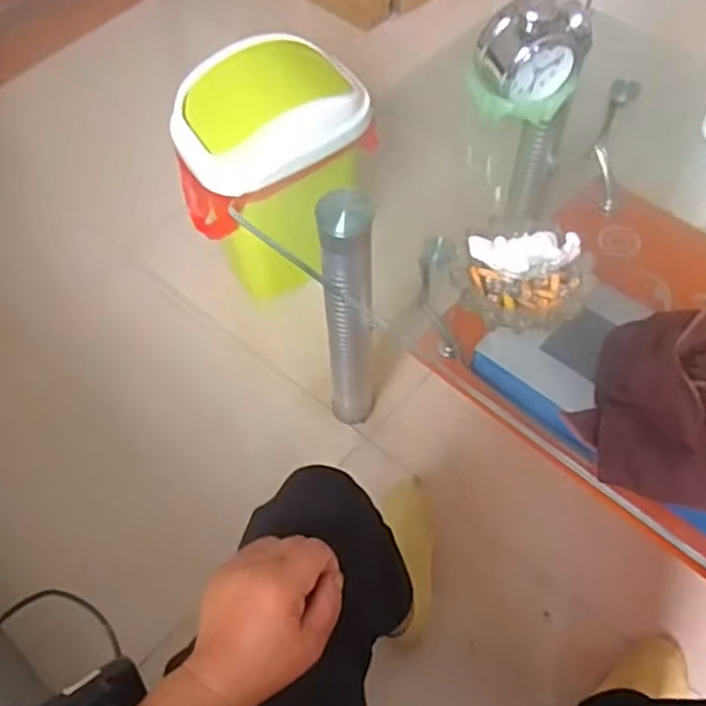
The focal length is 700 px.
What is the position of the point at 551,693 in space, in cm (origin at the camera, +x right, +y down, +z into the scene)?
(26.5, 46.3, 90.2)

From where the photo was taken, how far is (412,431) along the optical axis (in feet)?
3.657

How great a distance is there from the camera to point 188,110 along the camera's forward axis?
105.7cm

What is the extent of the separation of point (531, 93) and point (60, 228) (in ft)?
3.788

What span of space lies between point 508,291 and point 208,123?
571 mm

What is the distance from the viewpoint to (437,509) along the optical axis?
42.38 inches

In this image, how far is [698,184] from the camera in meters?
0.896

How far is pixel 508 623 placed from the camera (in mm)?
974

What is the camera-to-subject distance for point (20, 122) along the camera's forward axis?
64.57 inches

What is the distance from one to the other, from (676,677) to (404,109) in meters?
1.313

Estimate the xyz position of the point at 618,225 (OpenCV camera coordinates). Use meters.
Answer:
(0.366, -0.167, 1.003)

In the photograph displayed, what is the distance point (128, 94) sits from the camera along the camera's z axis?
1.841 metres

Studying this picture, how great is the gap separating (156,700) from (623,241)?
2.721 feet

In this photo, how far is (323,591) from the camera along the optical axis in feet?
1.511

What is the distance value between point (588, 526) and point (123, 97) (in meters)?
1.531

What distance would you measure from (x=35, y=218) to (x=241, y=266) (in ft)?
2.061

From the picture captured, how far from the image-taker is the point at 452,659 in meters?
0.997

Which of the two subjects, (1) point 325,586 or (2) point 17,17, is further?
(2) point 17,17

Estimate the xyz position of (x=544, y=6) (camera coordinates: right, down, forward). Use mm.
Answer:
(203, -362, 795)
